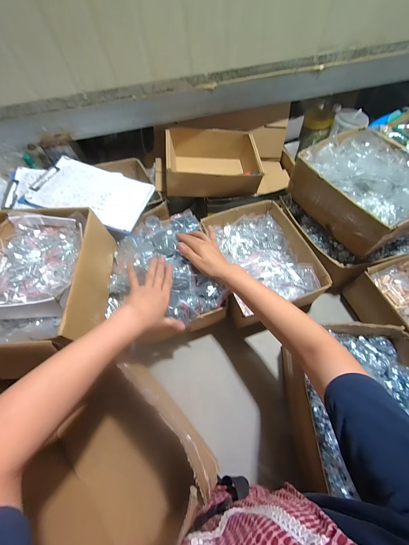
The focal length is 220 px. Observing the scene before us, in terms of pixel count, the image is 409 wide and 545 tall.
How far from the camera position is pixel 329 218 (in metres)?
0.60

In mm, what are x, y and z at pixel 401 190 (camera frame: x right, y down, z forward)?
(508, -212, 575)

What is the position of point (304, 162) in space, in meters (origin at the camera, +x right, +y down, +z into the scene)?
(0.261, -0.287, 0.583)

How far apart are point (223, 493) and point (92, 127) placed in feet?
3.08

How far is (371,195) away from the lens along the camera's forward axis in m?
0.59

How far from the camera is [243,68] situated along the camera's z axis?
0.62 meters

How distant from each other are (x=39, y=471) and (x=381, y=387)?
66.1 cm

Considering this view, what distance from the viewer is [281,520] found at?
0.774 feet

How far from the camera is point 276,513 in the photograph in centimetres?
24.6

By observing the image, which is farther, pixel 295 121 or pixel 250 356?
pixel 295 121

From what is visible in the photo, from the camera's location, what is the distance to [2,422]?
0.723ft

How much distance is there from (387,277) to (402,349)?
18.3cm

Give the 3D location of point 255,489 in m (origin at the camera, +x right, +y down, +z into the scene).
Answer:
(0.094, 0.401, 0.412)

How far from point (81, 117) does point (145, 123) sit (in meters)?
0.18

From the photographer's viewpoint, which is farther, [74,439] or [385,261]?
[385,261]

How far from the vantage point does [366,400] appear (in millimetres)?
264

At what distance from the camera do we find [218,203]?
0.74 metres

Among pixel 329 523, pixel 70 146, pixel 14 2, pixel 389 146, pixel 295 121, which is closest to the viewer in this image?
pixel 329 523

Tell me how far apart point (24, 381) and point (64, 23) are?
2.330 feet

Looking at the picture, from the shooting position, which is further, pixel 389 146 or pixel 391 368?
pixel 389 146

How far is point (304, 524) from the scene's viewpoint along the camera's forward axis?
22.4 centimetres

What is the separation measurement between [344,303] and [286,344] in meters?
0.36

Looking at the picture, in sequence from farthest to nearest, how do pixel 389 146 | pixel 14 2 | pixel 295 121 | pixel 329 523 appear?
1. pixel 295 121
2. pixel 389 146
3. pixel 14 2
4. pixel 329 523
